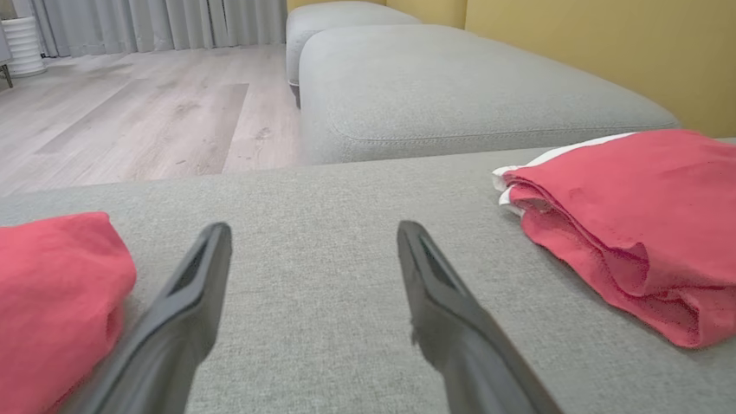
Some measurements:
Do you think the spot at pixel 493,98 or the spot at pixel 235,0 is closer to the camera?
a. the spot at pixel 235,0
b. the spot at pixel 493,98

b. the spot at pixel 493,98

Depth estimate for the spot at pixel 661,82, please.
a. 148 cm
b. 77 cm

b. 77 cm

Check: the spot at pixel 81,99 nearer than 310 cm to camera?
a. Yes
b. No

a. Yes

